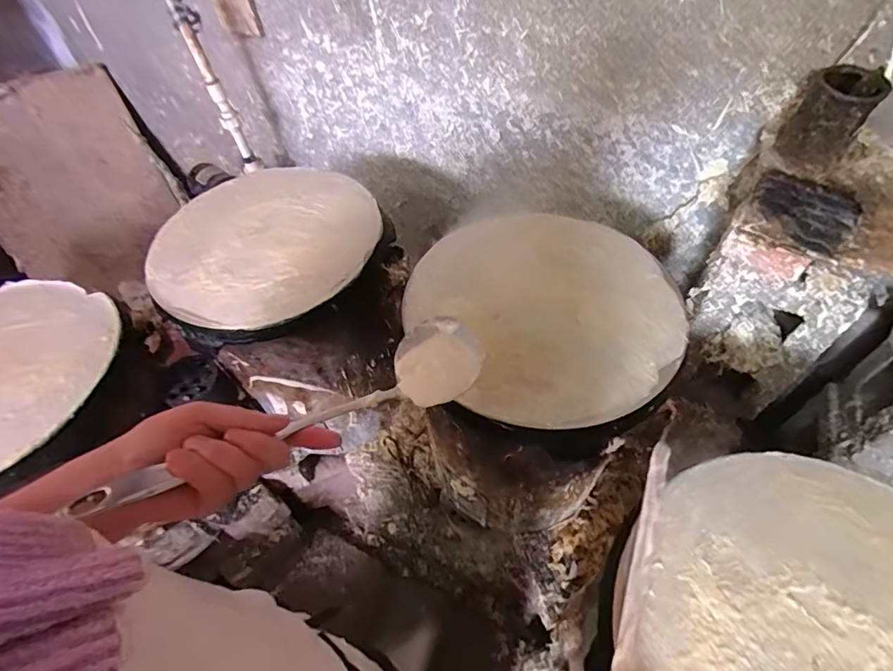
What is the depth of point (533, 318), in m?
0.626
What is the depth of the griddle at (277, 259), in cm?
78.4
